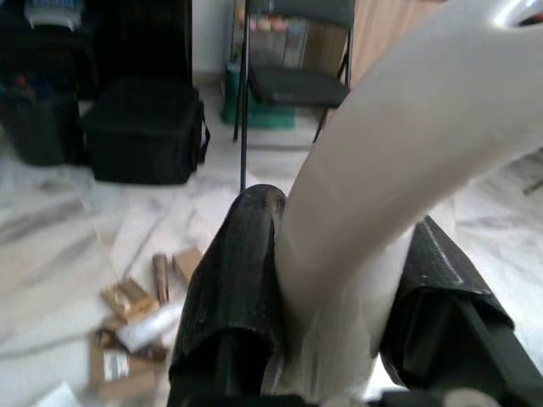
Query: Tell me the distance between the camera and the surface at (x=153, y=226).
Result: 110.4 cm
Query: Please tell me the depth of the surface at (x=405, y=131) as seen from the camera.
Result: 6.4 cm
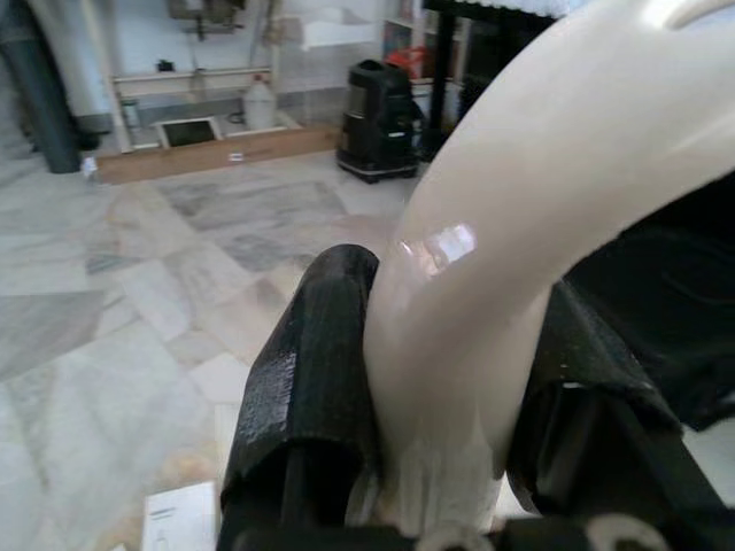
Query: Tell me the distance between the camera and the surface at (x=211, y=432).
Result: 91.1 cm
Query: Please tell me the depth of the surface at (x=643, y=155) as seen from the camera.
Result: 6.4 cm
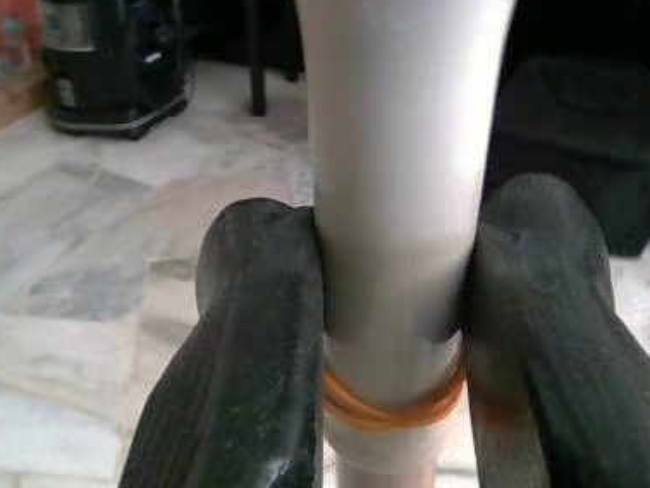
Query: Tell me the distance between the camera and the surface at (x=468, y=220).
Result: 8.7 cm
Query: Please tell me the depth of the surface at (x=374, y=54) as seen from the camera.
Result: 6.9 cm
